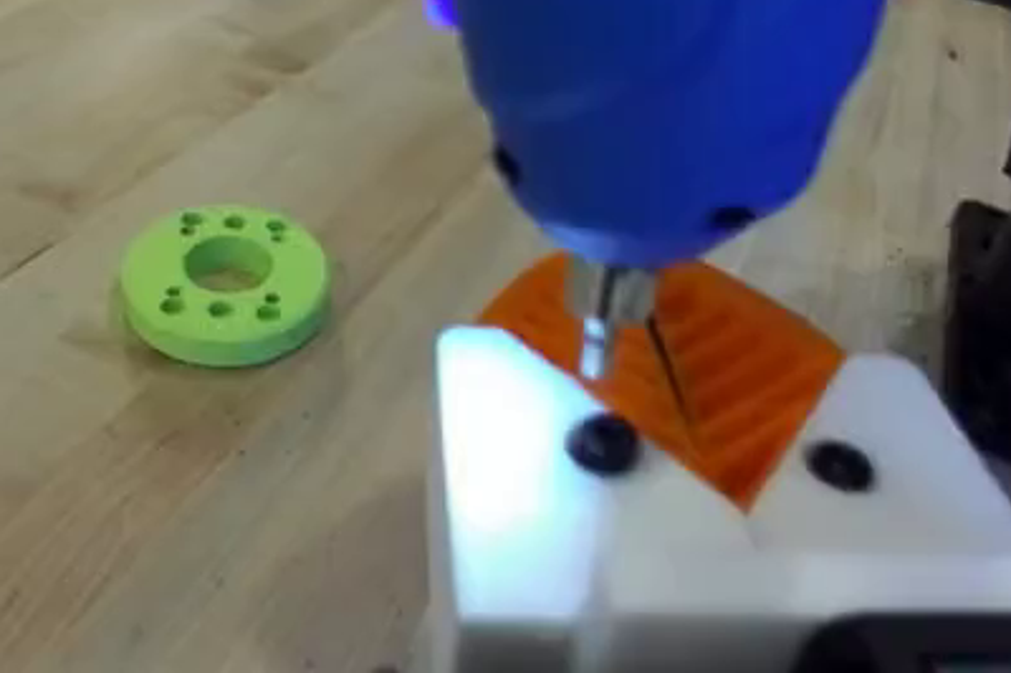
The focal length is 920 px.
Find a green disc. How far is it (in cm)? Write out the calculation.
Position in the image: (226, 269)
Endpoints: (120, 285), (329, 285)
Size in the image = 329 - 120 = 209 px
Actual size ≈ 8.7 cm
Depth = focal length · actual size / size in the image = 920 · 8.7 / 209 = 38.3 cm
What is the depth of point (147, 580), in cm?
30.1
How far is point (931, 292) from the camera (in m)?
0.480
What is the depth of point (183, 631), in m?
0.289
